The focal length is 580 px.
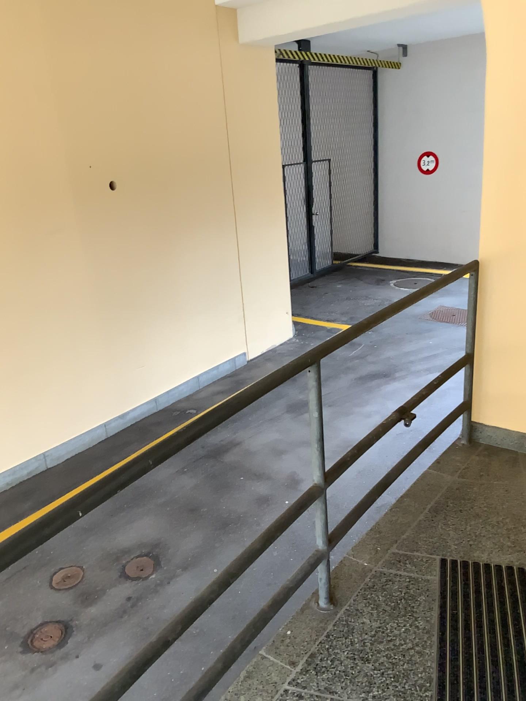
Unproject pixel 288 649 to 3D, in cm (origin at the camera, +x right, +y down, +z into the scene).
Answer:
(8, 97, 184)

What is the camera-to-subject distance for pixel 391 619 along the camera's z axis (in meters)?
1.93

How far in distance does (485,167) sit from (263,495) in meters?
2.66

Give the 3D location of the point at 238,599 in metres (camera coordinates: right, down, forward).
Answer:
(-0.12, 1.29, 2.93)

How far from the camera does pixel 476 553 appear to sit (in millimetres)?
2199

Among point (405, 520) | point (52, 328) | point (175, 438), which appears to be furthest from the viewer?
point (52, 328)

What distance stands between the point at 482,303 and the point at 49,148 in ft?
11.3

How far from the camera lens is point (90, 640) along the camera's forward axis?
3076 millimetres

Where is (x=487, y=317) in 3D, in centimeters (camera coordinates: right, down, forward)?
(106, -12, 274)

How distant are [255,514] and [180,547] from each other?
539mm

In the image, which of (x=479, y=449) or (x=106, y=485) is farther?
(x=479, y=449)

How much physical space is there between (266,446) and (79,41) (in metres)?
3.54

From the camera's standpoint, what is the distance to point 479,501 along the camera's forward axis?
2506mm

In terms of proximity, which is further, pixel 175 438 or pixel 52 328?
pixel 52 328

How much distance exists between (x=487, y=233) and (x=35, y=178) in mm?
3353

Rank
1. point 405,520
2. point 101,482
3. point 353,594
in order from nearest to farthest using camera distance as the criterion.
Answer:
point 101,482
point 353,594
point 405,520

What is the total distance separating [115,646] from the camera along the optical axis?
302 cm

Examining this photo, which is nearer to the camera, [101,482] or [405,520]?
[101,482]

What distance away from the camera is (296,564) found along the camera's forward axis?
3090 millimetres

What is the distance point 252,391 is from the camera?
1653mm

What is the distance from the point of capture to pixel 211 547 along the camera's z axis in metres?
3.76

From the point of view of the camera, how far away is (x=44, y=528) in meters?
1.02

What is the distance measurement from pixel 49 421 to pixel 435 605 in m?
3.75
